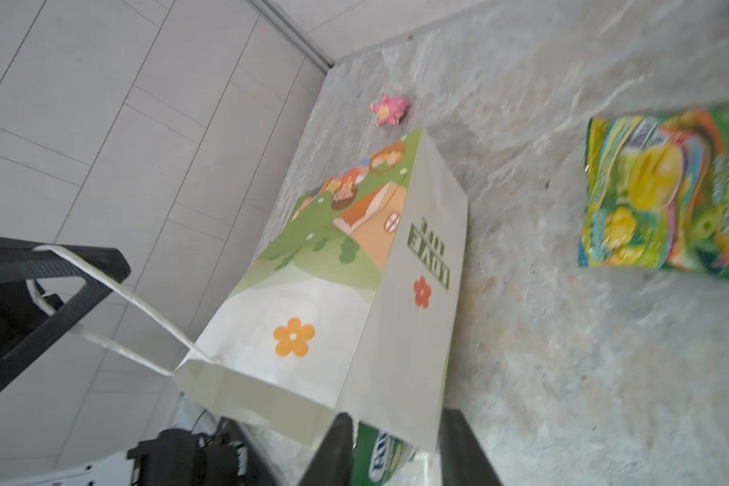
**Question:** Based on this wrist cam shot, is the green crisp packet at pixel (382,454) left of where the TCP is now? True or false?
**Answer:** true

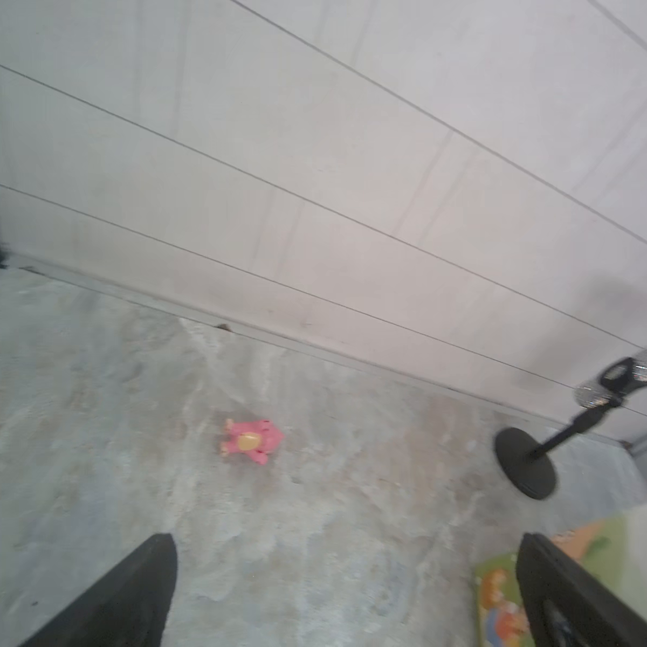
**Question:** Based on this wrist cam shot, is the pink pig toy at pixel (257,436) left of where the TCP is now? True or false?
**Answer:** true

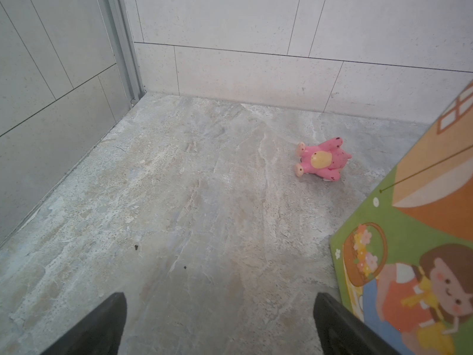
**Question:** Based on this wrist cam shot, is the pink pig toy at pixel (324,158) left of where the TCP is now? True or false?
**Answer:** false

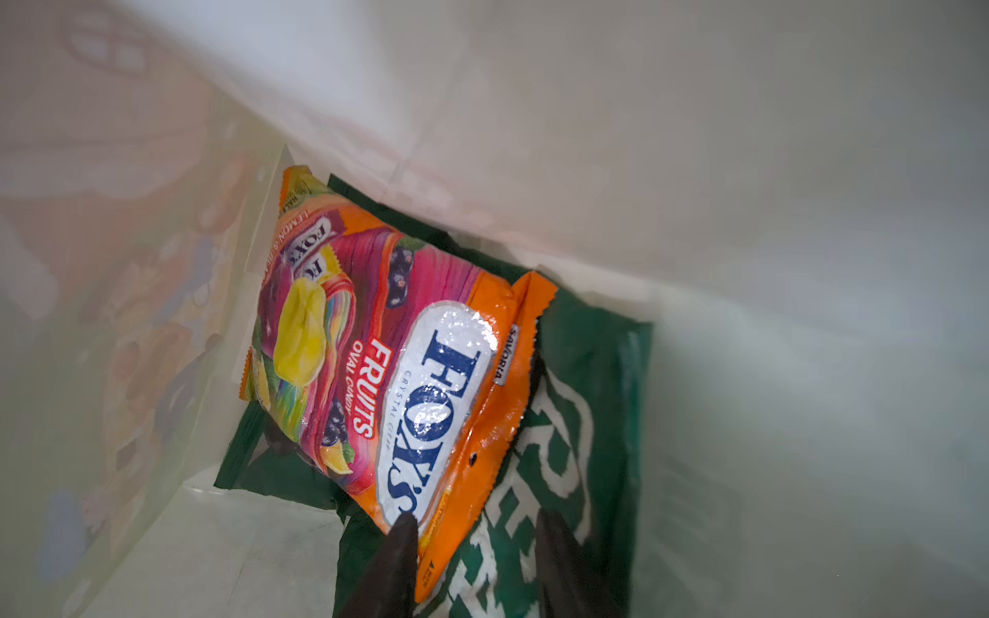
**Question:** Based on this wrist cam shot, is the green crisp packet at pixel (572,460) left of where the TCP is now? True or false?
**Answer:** false

